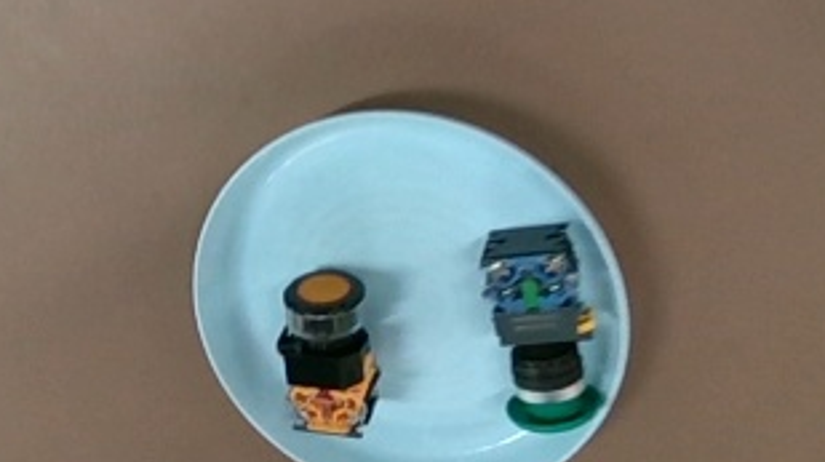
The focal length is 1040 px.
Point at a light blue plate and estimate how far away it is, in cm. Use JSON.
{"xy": [377, 196], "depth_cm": 43.7}
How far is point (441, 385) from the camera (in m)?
0.459
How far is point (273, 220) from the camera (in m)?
0.454
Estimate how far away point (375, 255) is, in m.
0.446
